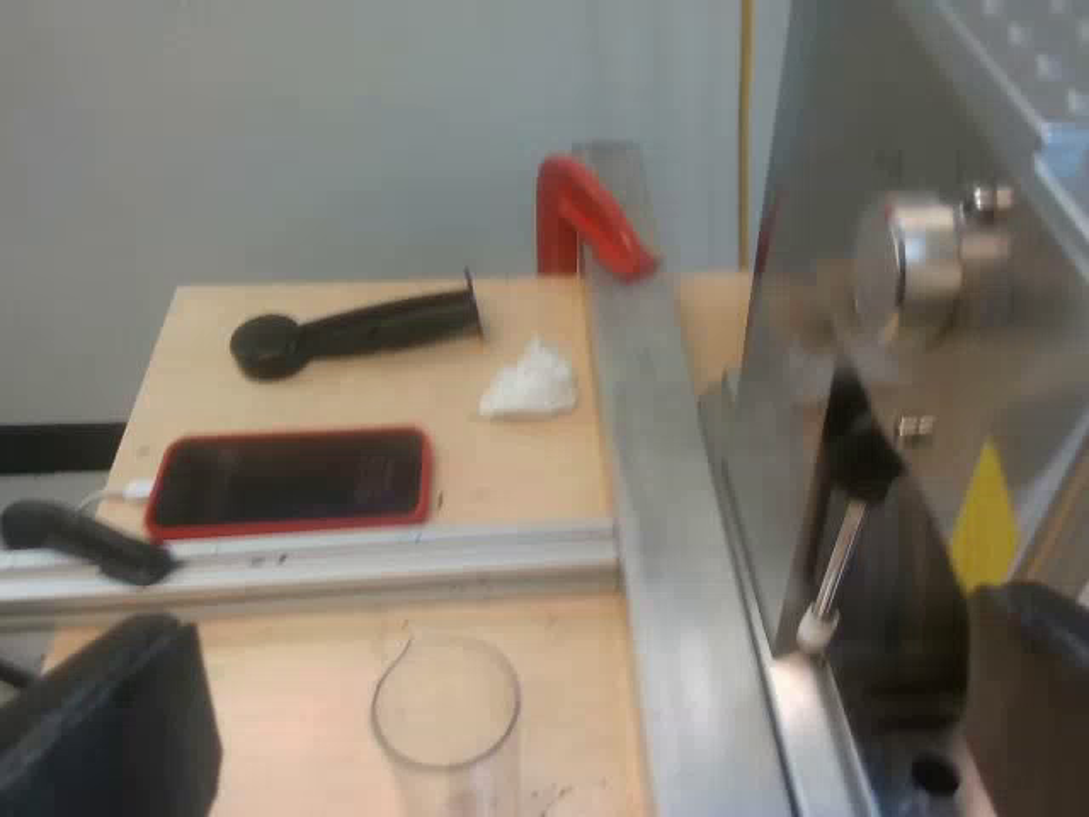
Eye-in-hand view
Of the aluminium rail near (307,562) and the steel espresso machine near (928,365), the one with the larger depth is the aluminium rail.
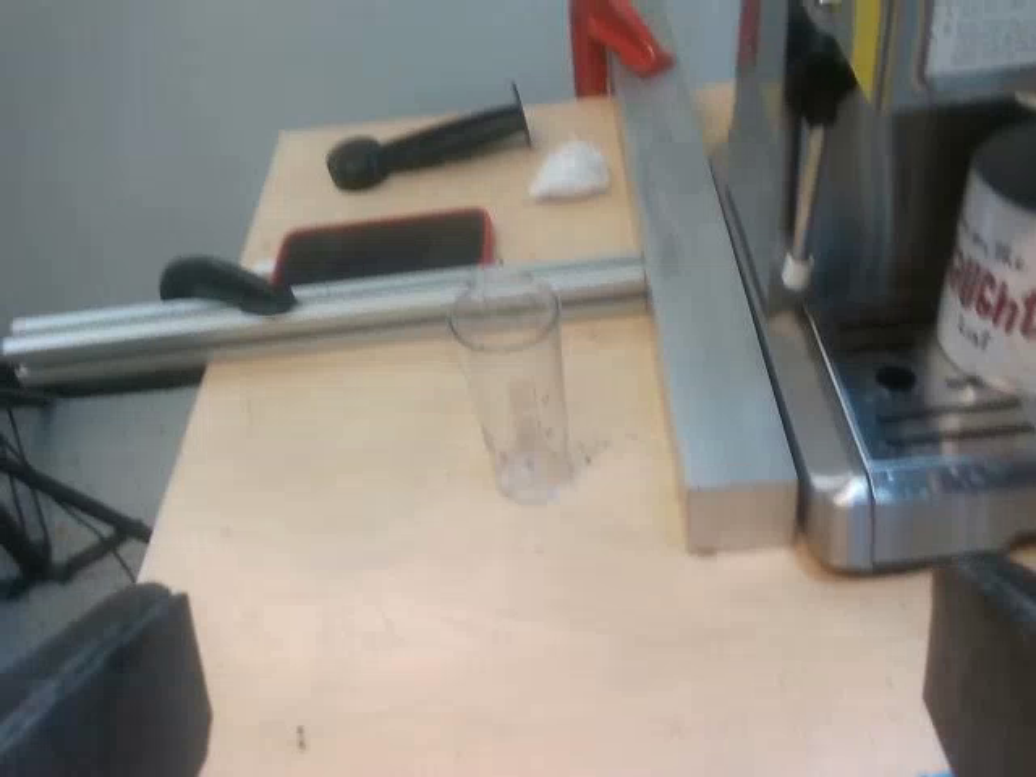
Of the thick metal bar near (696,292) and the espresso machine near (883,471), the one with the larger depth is the thick metal bar.
